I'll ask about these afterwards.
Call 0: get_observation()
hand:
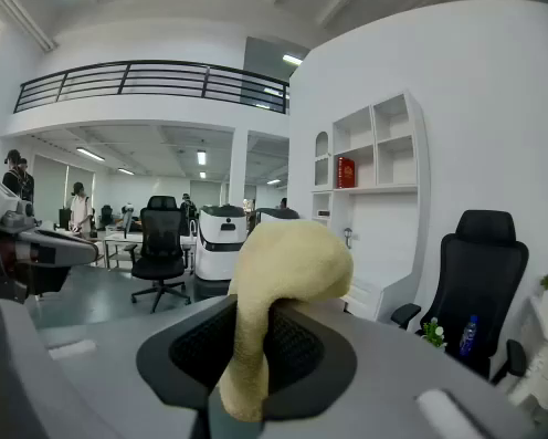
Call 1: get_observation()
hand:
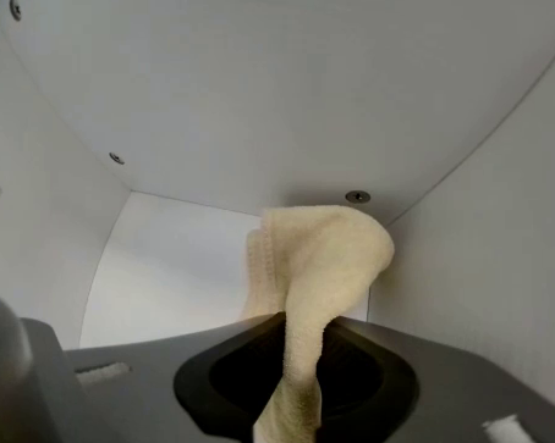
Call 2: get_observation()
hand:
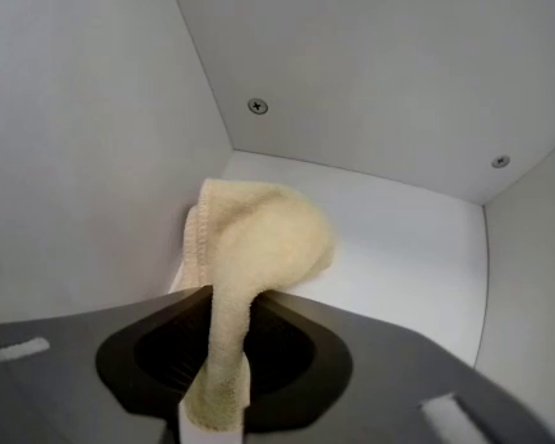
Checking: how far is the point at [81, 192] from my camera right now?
0.05 m

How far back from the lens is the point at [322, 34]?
0.07 m

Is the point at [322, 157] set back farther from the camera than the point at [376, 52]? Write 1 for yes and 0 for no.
1

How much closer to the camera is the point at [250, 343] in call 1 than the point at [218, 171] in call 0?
4.33 m

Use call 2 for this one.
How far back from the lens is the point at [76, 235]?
0.05 m

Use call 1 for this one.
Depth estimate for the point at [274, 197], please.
0.12 m

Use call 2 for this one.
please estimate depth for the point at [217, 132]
0.14 m

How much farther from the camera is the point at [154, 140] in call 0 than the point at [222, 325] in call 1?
2.81 m

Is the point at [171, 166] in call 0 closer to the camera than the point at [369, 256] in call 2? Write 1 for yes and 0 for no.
0

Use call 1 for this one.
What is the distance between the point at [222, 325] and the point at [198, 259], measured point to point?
0.06 m

